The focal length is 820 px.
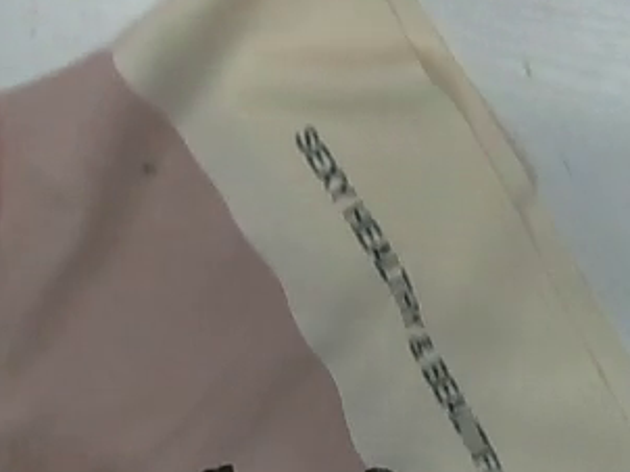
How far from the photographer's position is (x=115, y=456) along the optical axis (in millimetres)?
275

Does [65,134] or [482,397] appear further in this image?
[65,134]

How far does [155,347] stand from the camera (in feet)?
0.864

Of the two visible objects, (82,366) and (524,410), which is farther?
(82,366)

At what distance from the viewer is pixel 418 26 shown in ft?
0.733

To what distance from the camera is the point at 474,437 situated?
0.236 m

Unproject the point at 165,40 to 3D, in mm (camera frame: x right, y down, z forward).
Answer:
(-43, -56, 246)

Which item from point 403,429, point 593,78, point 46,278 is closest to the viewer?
point 593,78

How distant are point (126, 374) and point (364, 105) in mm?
117

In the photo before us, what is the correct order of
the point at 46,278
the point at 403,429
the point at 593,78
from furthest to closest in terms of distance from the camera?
1. the point at 46,278
2. the point at 403,429
3. the point at 593,78

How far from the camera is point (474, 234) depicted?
227mm

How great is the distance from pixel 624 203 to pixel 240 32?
0.114m

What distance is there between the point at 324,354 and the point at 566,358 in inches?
2.75

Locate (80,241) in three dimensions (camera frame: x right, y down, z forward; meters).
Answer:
(-0.076, 0.002, 0.265)

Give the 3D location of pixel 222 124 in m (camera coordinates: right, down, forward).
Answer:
(-0.027, -0.032, 0.244)

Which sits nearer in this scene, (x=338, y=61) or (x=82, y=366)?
(x=338, y=61)

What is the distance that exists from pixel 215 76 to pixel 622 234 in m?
0.121

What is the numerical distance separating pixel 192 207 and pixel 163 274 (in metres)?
0.024

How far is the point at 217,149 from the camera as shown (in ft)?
0.808

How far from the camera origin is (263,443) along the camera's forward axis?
257 millimetres

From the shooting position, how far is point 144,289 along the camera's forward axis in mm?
261

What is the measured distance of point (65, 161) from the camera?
0.262m
